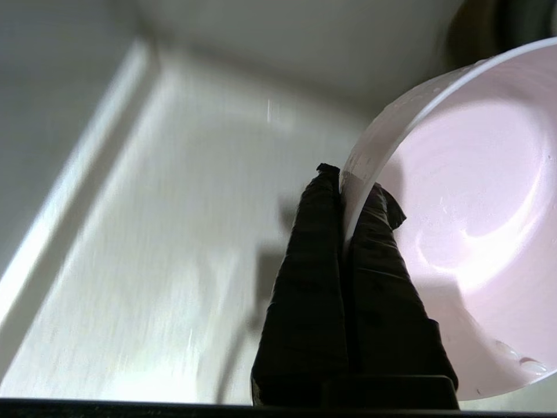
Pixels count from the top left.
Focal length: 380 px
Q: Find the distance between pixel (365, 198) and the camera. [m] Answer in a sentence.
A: The z-distance from the camera to pixel (365, 198) is 0.097m.
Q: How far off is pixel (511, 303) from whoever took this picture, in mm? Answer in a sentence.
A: The distance from the camera to pixel (511, 303) is 160mm.
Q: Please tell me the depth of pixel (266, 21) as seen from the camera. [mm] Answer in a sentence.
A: Seen from the camera, pixel (266, 21) lies at a depth of 322mm.
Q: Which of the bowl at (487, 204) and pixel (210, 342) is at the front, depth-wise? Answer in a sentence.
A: Of the bowl at (487, 204) and pixel (210, 342), the camera is closer to the bowl at (487, 204).
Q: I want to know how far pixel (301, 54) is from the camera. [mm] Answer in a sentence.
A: Pixel (301, 54) is at a depth of 341mm.
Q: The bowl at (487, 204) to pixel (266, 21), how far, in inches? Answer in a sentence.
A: Measured in 3D, the distance from the bowl at (487, 204) to pixel (266, 21) is 9.7in.
